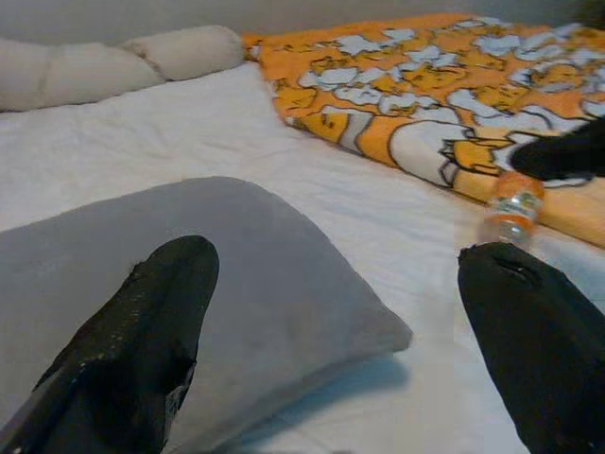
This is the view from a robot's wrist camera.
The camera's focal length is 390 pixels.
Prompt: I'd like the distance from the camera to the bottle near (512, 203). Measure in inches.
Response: 15.6

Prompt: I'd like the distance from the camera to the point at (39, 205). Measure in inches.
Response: 22.8

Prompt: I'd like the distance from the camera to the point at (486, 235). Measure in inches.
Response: 15.3

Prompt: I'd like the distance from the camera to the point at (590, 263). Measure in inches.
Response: 15.6

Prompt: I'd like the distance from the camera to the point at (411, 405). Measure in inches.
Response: 11.7

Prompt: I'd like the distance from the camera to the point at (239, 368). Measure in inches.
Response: 9.1

